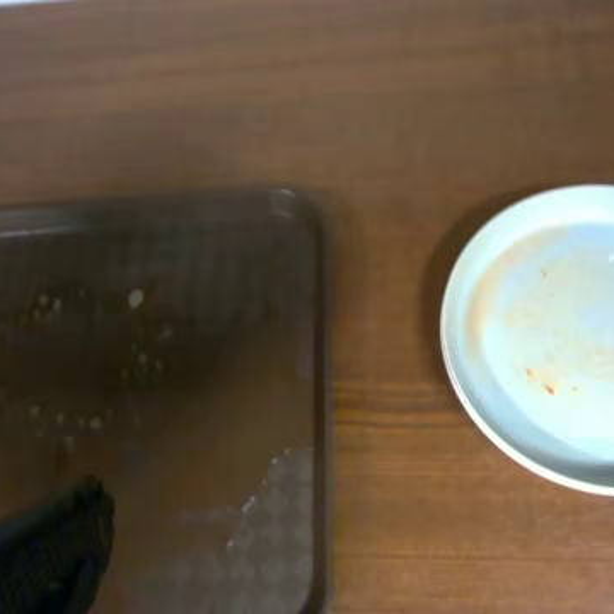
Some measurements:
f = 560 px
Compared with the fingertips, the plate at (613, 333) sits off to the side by 14 cm right.
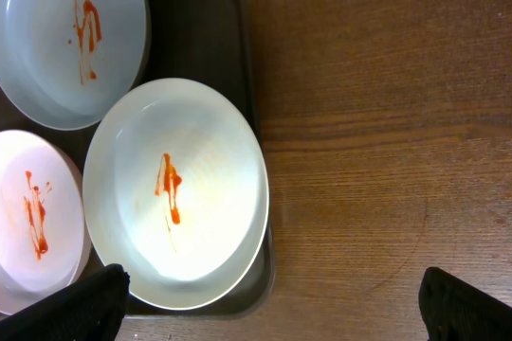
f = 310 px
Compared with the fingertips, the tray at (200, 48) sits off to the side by 7 cm left.
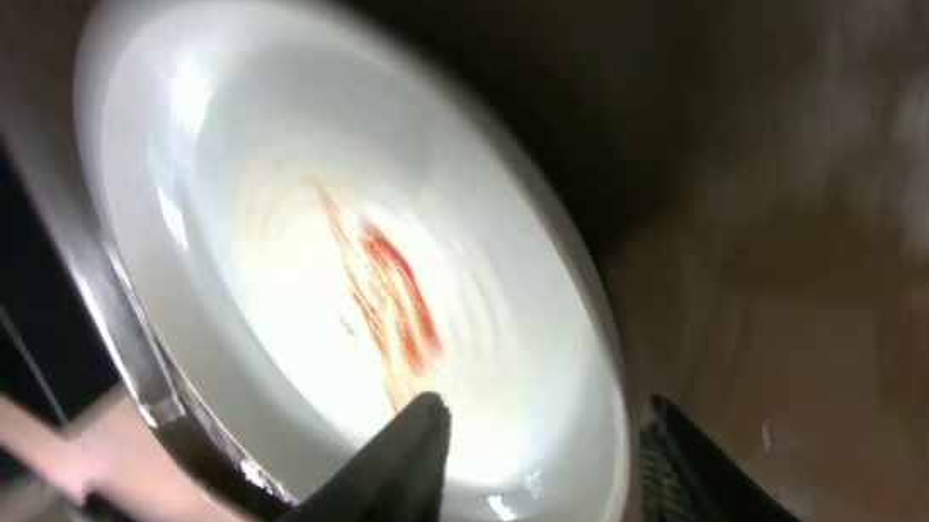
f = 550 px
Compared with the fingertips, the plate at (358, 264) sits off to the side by 5 cm left.
